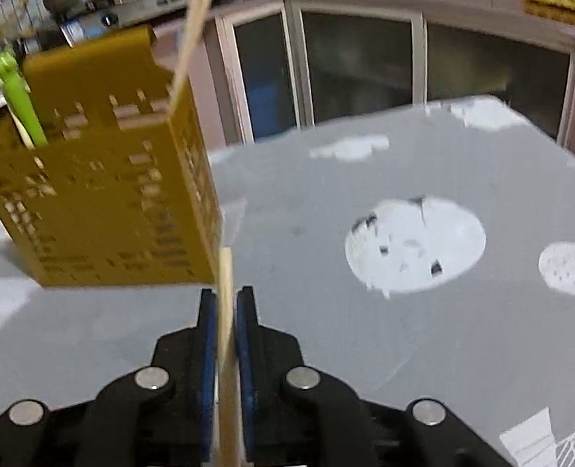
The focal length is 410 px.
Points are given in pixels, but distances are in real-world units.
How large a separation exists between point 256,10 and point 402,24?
1.669ft

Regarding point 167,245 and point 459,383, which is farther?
point 167,245

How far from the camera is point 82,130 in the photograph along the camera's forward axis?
0.280 metres

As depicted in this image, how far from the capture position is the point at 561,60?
2.703 ft

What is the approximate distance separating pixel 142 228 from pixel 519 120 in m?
0.424

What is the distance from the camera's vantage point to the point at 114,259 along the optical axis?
27.0 cm

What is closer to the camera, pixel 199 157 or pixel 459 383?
pixel 459 383

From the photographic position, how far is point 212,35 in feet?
3.941

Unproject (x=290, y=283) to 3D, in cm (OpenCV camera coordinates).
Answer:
(0.2, 3.4, 27.8)

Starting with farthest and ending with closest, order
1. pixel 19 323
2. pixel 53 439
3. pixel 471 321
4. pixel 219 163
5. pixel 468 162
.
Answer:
pixel 219 163 > pixel 468 162 > pixel 19 323 > pixel 471 321 > pixel 53 439

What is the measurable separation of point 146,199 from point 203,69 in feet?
3.870

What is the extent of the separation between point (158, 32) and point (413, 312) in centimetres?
108.8

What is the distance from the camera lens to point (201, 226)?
26.1cm

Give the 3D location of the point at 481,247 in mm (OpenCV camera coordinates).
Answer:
(146, 13, 283)

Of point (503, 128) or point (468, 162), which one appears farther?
point (503, 128)

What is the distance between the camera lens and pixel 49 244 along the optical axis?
259 millimetres

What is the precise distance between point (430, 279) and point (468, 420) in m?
0.104

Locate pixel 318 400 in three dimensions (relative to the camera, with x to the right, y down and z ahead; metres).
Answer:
(0.006, 0.030, 0.070)

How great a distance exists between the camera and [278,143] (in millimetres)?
411

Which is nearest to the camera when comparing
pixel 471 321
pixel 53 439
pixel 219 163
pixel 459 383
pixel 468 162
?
pixel 53 439

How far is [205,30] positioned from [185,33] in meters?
1.125

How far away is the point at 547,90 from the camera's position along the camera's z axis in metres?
0.912

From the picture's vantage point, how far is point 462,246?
0.287 m
